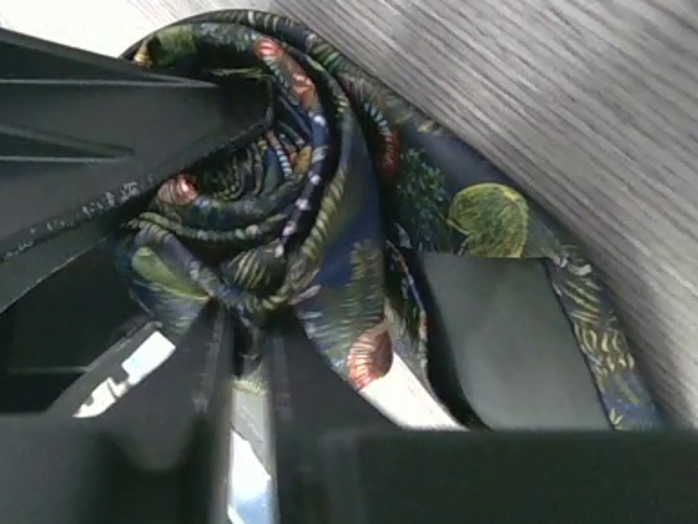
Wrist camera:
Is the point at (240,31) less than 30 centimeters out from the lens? Yes.
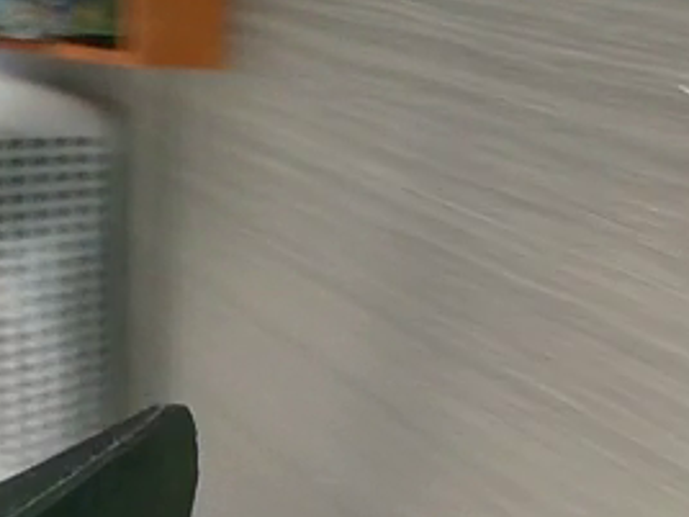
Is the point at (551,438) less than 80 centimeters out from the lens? Yes.
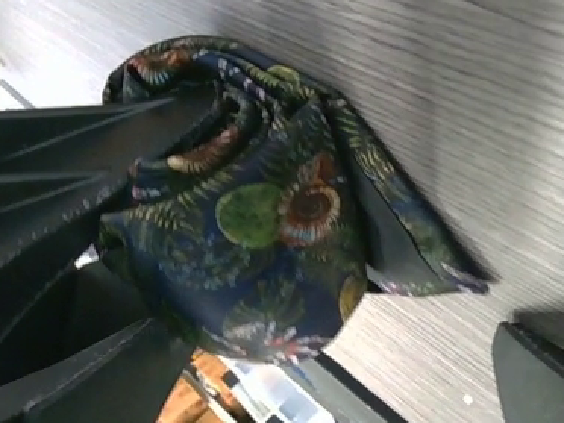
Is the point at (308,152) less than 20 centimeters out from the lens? Yes.
